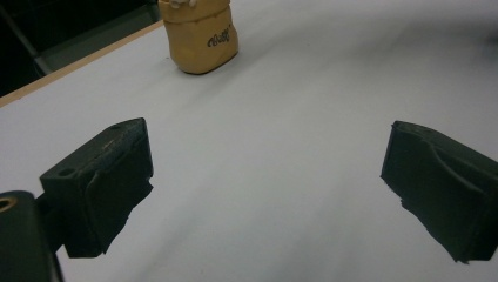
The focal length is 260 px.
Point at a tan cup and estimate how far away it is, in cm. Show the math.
Position in the image: (202, 38)
Endpoints: (170, 39), (233, 25)
Apparent span = √((233 − 170)² + (39 − 25)²) = 65 px
True span ≈ 7.3 cm
Distance from the camera = focal length × true span / apparent span = 260 × 7.3 / 65 = 29.2 cm
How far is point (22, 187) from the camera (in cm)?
21.0
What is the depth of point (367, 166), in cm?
17.1
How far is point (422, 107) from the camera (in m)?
0.204
